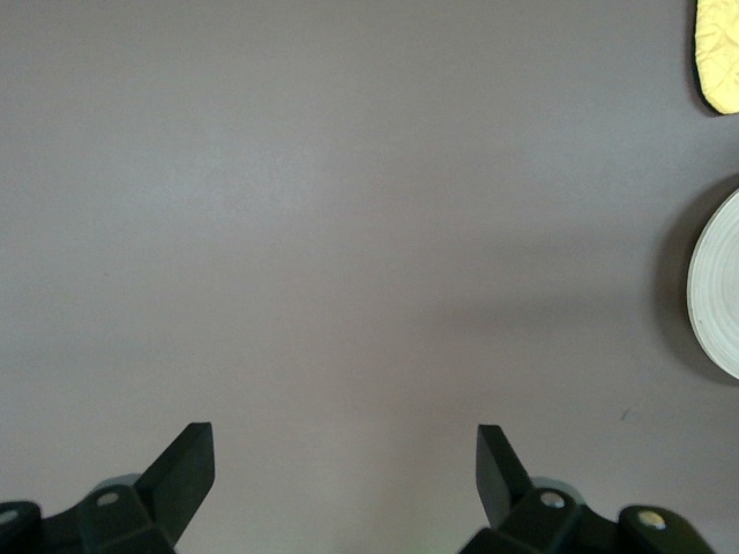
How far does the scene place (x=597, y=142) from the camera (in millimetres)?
574

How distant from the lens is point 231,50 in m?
0.566

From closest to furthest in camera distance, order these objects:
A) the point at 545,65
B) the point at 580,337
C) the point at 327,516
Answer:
the point at 545,65, the point at 580,337, the point at 327,516

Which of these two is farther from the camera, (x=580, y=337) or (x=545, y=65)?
(x=580, y=337)

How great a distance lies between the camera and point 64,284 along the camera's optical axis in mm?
621

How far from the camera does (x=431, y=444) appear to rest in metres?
0.648

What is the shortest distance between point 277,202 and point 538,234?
0.350 m

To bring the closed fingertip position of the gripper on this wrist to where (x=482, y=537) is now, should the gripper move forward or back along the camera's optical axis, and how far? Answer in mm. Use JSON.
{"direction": "back", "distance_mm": 79}

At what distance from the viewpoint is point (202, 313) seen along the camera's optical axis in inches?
24.55

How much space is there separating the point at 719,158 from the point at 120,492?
28.47 inches

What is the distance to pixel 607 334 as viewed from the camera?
2.019ft

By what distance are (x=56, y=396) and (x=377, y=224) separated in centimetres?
53.2

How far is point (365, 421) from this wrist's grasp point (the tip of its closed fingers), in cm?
50.0

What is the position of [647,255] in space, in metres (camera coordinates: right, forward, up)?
(0.368, 0.597, 0.035)

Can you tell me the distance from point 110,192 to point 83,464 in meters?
0.410

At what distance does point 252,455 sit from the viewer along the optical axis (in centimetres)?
65.7

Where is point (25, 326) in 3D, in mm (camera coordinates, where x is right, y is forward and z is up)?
(-496, 633, -63)

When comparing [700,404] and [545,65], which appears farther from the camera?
[700,404]

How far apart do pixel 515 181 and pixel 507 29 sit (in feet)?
0.616

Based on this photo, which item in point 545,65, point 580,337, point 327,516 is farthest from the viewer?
point 327,516

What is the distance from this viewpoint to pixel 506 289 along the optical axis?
607 mm

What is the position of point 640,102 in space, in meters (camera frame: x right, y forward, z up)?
(0.340, 0.565, 0.229)

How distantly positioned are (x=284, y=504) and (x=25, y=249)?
0.518 meters

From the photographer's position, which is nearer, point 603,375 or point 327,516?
point 603,375

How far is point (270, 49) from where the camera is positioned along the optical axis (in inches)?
22.23

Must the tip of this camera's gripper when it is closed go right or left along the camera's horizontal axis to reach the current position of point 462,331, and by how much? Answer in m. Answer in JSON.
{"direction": "right", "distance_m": 0.133}

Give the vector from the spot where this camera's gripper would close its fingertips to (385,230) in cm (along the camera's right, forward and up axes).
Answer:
(2.6, 43.3, 13.1)
